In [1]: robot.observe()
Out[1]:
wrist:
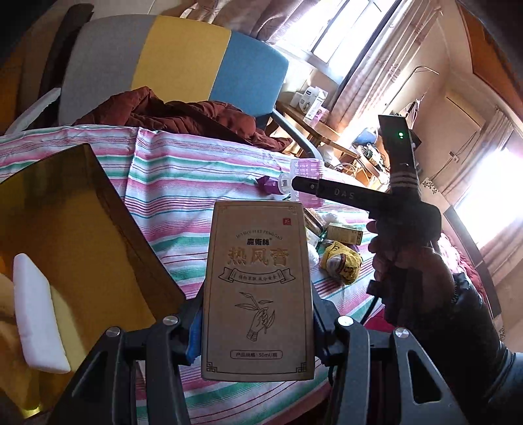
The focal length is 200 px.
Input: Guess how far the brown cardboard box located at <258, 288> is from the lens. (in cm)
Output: 9.3
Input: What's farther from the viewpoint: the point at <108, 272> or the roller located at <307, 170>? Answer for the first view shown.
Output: roller located at <307, 170>
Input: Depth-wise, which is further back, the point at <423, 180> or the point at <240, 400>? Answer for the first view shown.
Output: point at <423, 180>
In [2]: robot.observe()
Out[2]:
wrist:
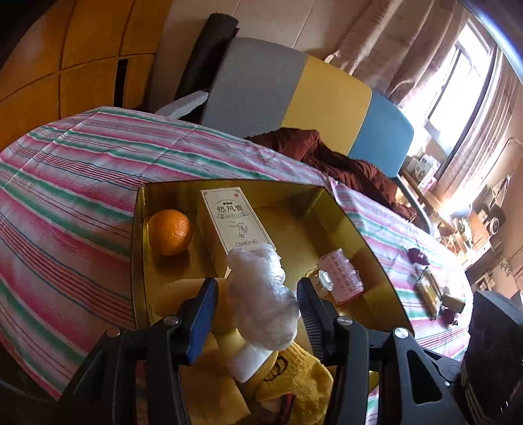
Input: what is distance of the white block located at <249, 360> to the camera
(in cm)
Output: 11.0
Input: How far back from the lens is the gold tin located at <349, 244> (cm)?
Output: 27.4
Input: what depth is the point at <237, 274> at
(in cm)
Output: 11.6
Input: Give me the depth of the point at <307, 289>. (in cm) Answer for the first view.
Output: 9.2
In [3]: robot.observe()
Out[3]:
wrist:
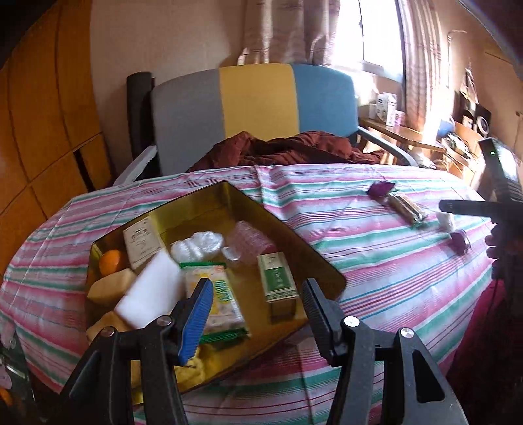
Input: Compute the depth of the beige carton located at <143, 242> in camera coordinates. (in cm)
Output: 24.8
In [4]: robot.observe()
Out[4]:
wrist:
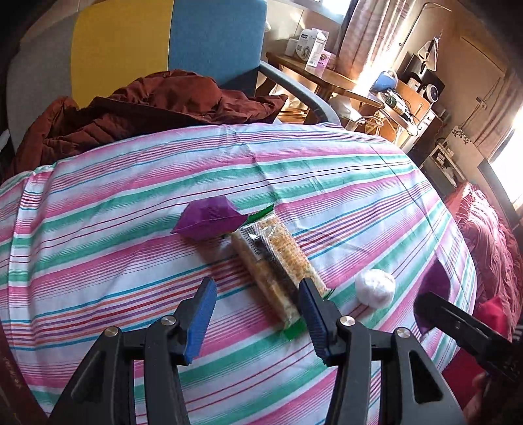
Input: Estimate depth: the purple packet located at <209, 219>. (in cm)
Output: 15.0
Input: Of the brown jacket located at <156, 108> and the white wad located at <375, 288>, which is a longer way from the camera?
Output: brown jacket
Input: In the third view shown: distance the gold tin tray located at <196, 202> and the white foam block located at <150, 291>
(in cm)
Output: 19.6
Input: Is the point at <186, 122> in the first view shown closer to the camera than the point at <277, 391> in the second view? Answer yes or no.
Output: No.
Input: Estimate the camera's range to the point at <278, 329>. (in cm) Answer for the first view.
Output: 8.3
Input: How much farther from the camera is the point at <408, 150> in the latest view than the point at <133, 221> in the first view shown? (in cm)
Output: 145.8
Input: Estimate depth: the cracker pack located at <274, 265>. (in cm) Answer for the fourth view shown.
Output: 16.5
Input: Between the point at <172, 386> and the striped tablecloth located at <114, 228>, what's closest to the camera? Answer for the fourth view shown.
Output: point at <172, 386>
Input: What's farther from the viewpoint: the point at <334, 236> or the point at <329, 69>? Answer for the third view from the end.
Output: point at <329, 69>
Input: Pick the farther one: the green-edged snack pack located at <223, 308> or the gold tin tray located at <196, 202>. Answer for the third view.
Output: gold tin tray
